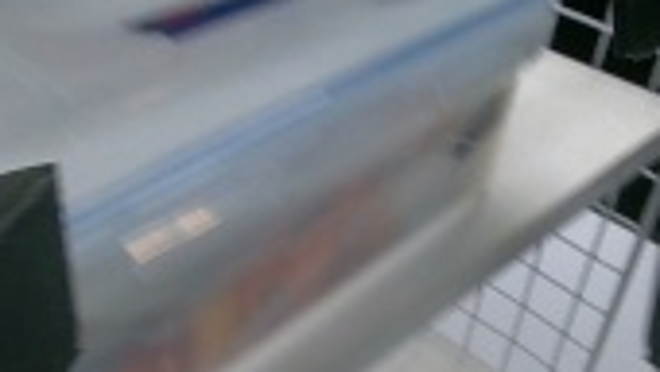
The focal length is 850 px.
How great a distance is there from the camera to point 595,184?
0.925 ft

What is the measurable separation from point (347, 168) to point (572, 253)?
429 mm

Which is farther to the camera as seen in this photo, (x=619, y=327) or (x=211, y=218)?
(x=619, y=327)

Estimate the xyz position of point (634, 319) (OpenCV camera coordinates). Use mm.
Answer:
(191, 85, 530)

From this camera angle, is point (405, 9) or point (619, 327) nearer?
point (405, 9)

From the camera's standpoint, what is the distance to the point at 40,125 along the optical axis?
6.07 inches

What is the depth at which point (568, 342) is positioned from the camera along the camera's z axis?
0.504m

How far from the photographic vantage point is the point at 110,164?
146mm

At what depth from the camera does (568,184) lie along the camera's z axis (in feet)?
0.903

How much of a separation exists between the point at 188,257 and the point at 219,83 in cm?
4.0

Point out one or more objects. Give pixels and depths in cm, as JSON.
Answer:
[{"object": "box", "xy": [126, 168], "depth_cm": 14.5}]

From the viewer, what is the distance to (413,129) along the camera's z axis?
7.76 inches

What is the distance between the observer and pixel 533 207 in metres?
0.262

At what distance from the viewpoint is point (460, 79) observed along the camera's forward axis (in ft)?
0.668

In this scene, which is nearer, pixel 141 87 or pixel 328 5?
pixel 141 87

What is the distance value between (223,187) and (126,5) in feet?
0.148

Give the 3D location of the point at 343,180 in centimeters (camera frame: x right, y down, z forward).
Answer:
(0.3, -0.1, 18.4)

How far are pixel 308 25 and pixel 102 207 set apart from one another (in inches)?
3.21
